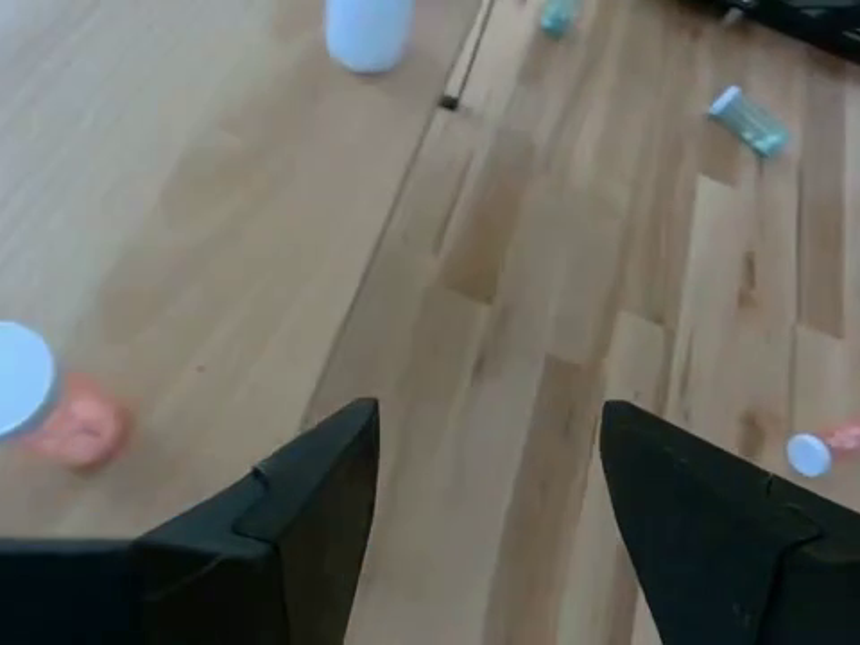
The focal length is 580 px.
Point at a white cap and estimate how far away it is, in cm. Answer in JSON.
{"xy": [4, 387], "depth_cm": 12.2}
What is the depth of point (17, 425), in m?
0.12
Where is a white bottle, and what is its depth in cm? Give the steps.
Position in the image: (368, 29)
Opposite edges: (326, 36), (409, 36)
Size in the image = 409 - 326 = 83 px
Actual size ~ 3.4 cm
Depth = focal length * actual size / size in the image = 580 * 3.4 / 83 = 23.8 cm
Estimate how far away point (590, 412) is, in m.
0.38
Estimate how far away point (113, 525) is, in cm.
17.0
